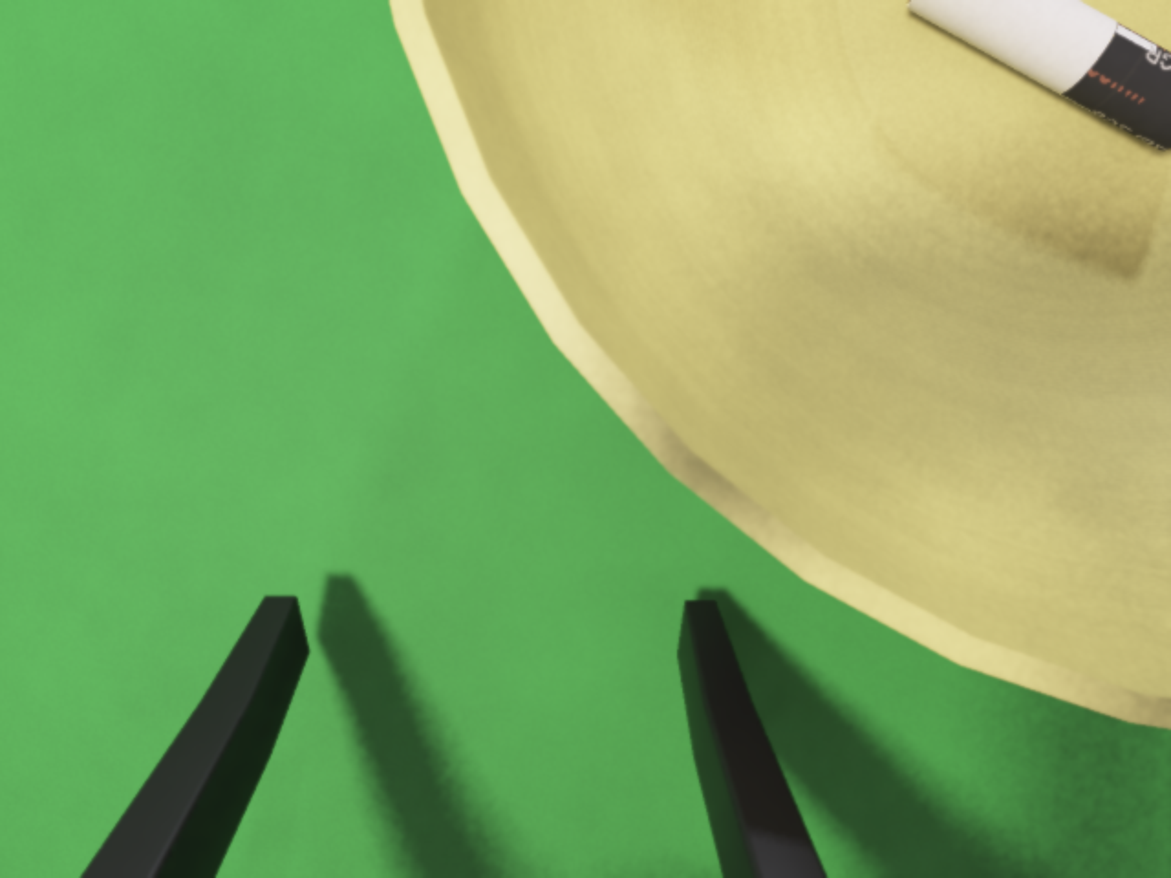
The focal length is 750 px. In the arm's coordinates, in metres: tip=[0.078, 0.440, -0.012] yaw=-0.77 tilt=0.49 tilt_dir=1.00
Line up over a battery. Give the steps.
Battery: pixel (1071, 55)
Spot straight below the gripper: (503, 611)
Error right in the picture ≈ 0.082 m
Error up in the picture ≈ 0.088 m
Picture right, in the arm's axes = (cos(yaw), sin(yaw)) = (cos(-0.77), sin(-0.77)) = (0.718, -0.696)
Picture up, in the arm's axes = (-sin(yaw), cos(yaw)) = (0.696, 0.718)
Move = error right × picture right + error up × picture up = 0.082 × (0.718, -0.696) + 0.088 × (0.696, 0.718) = (0.120, 0.006) m
Goal = tip + move = (0.078, 0.440) + (0.120, 0.006) = (0.198, 0.446) m
Length of the move = √(0.120² + 0.006²) = 0.120 m
Lined up to begin with (within 0.02 m)? 0.120 ≥ 0.02, so no
